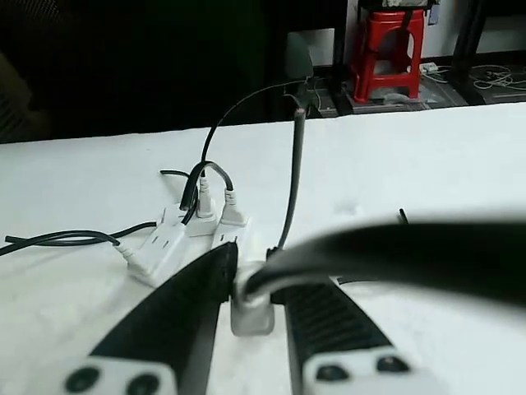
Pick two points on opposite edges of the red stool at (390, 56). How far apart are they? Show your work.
Physical size ≈ 26.1 cm
Edges: (352, 56), (420, 56)
Size in pixels = 420 − 352 = 68 px
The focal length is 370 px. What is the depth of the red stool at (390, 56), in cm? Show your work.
Depth = focal length × physical size ÷ size in pixels = 370 × 26.1 ÷ 68 = 142.0 cm
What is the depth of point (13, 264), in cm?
33.2
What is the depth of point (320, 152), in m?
0.43
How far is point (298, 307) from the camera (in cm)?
10.0
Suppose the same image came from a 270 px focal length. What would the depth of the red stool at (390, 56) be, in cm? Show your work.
Depth = focal length × physical size ÷ size in pixels = 270 × 26.1 ÷ 68 = 103.6 cm
